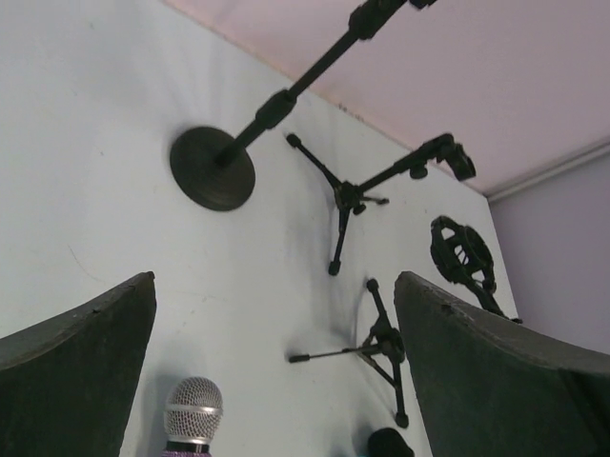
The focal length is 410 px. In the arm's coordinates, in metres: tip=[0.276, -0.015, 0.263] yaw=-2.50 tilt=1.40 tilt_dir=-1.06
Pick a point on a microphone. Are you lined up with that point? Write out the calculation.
Microphone: at (193, 416)
Going straight down, the gripper lands at: (91, 372)
Offset right in the picture ~ 0.073 m
Offset up in the picture ~ -0.033 m
Picture right, in the arm's axes = (cos(yaw), sin(yaw)) = (cos(-2.50), sin(-2.50)) = (-0.801, -0.598)
Picture up, in the arm's axes = (-sin(yaw), cos(yaw)) = (0.598, -0.801)
Move = offset right * picture right + offset up * picture up = 0.073 * (-0.801, -0.598) + (-0.033) * (0.598, -0.801) = (-0.078, -0.017) m
Target = tip + move = (0.276, -0.015) + (-0.078, -0.017) = (0.198, -0.032) m
Length of the move = sqrt((-0.078)**2 + (-0.017)**2) = 0.080 m
Lined up (within 0.02 m)? 0.080 >= 0.02, so no
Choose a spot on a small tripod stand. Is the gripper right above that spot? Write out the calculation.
Small tripod stand: at (389, 347)
Going straight down, the gripper lands at: (91, 372)
Offset right in the picture ~ 0.308 m
Offset up in the picture ~ 0.047 m
Picture right, in the arm's axes = (cos(yaw), sin(yaw)) = (cos(-2.50), sin(-2.50)) = (-0.801, -0.598)
Picture up, in the arm's axes = (-sin(yaw), cos(yaw)) = (0.598, -0.801)
Move = offset right * picture right + offset up * picture up = 0.308 * (-0.801, -0.598) + 0.047 * (0.598, -0.801) = (-0.219, -0.222) m
Target = tip + move = (0.276, -0.015) + (-0.219, -0.222) = (0.057, -0.237) m
Length of the move = sqrt((-0.219)**2 + (-0.222)**2) = 0.312 m
Lined up (within 0.02 m)? 0.312 >= 0.02, so no
